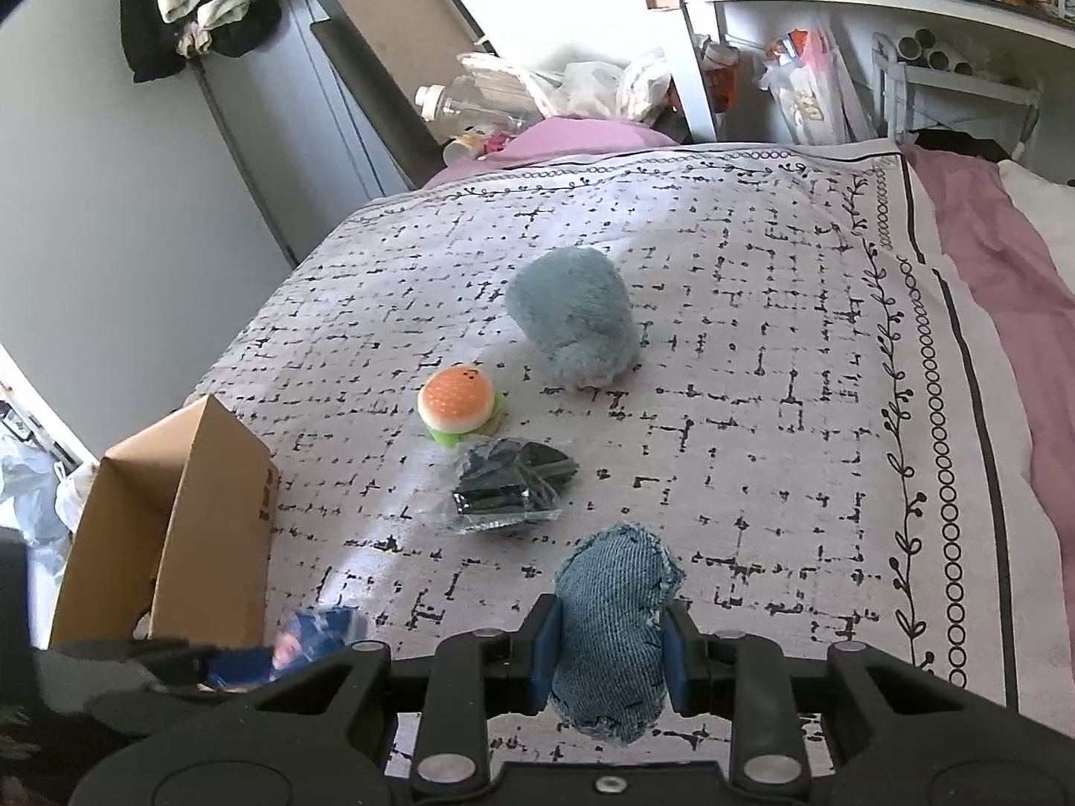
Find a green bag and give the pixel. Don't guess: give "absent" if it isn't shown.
absent
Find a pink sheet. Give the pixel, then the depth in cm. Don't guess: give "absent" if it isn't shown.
column 1041, row 401, 26.8 cm
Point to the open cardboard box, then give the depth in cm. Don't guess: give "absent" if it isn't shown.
column 194, row 535, 26.8 cm
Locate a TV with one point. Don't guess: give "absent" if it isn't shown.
absent
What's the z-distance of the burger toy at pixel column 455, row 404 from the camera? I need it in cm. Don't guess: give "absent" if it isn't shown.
Approx. 33.2 cm
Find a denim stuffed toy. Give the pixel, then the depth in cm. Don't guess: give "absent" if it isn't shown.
column 617, row 581, 13.3 cm
